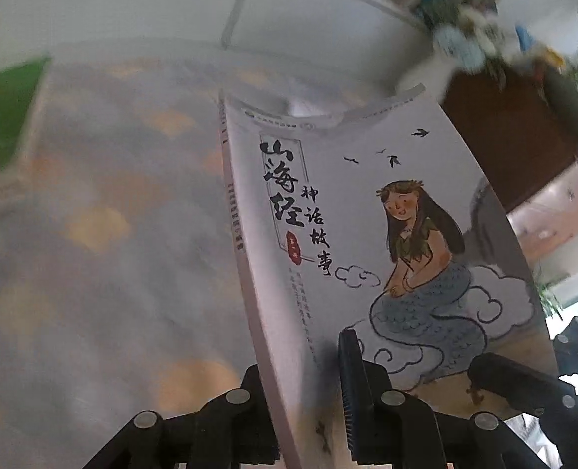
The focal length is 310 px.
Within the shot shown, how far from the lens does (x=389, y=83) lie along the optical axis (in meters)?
0.61

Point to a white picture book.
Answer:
(369, 237)

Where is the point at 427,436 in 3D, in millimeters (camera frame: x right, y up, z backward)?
(30, -45, -52)

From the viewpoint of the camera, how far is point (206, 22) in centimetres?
40.2

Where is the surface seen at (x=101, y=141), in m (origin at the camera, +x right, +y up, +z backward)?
(-0.190, 0.097, -0.256)

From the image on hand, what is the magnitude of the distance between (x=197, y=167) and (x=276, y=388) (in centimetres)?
24.5

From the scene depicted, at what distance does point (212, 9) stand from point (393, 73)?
1.331 feet

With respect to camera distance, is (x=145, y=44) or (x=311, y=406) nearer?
(x=311, y=406)

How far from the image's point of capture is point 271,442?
0.208 ft

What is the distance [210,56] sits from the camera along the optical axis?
421 millimetres

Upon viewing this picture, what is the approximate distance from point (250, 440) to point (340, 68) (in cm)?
63.9

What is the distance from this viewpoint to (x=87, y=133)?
0.26 meters

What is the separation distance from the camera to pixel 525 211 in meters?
0.50

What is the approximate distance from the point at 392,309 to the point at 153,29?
52.1cm

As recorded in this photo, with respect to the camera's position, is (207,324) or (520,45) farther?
(520,45)

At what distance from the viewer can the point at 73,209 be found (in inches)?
8.30

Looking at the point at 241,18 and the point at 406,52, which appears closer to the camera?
the point at 241,18

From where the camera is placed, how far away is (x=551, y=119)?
384mm
